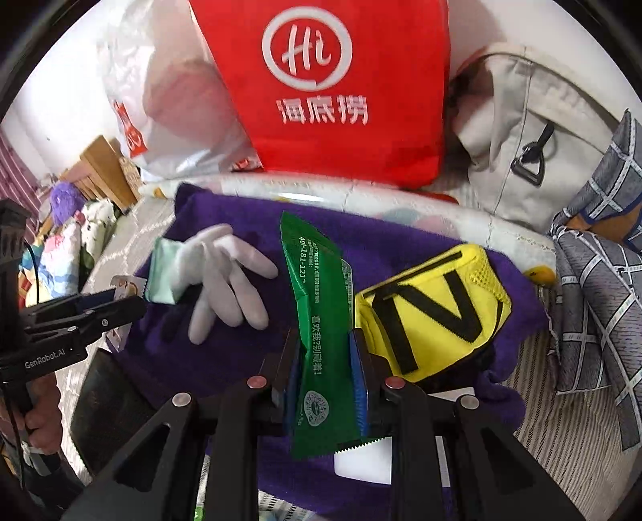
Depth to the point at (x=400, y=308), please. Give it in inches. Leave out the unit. 6.0
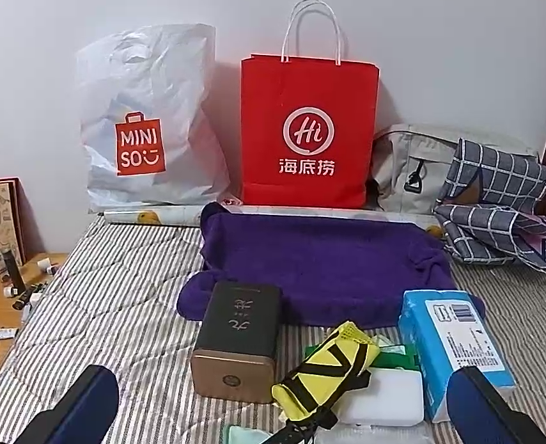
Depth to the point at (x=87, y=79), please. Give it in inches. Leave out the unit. 23.5
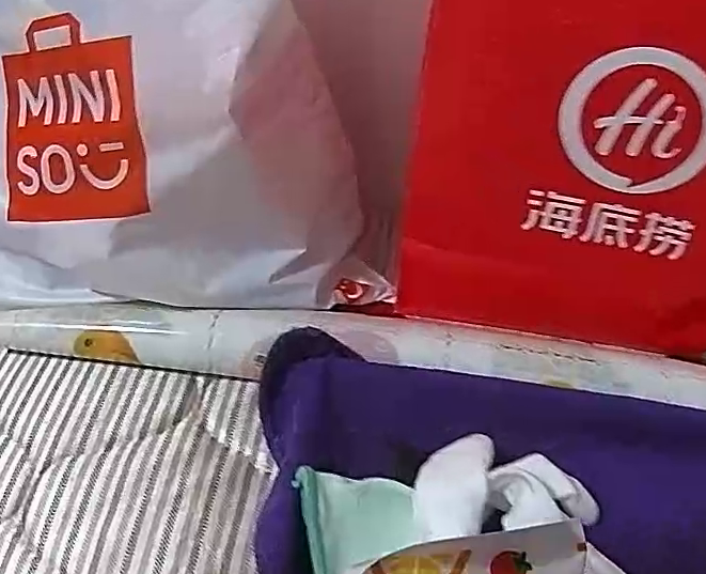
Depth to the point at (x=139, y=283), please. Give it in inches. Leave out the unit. 13.4
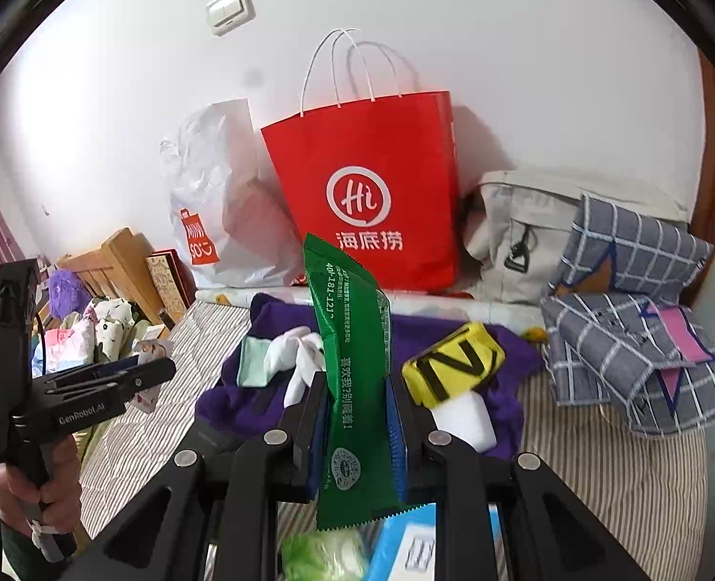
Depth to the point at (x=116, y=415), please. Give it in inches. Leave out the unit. 4.7
